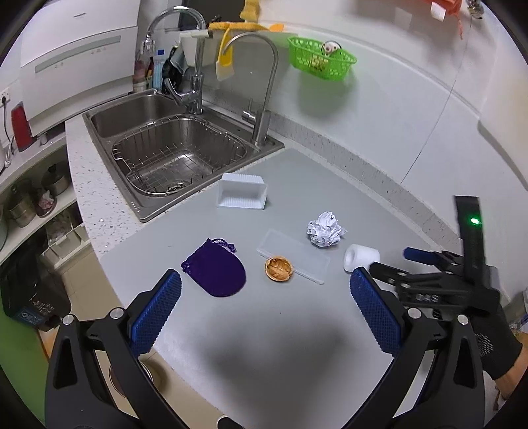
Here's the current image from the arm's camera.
Width across the brown nut shell, please. No need to be exact.
0.04 m
How wide do my fingers need to spread to hold the crumpled paper ball?
(a) 0.05 m (b) 0.11 m (c) 0.24 m
a
The white tray: how wide?
(a) 0.36 m (b) 0.77 m (c) 0.17 m (d) 0.08 m
d
Range to the green basket?
(a) 0.31 m (b) 0.15 m
a
Grasp planning: width of the purple pouch?
(a) 0.02 m (b) 0.04 m (c) 0.08 m (d) 0.15 m
c
Which is the closer of the two, the steel double sink or the white paper roll?
(a) the white paper roll (b) the steel double sink
a
Can you tell how far the brown nut shell is from the camera?
(a) 0.49 m (b) 0.27 m
b
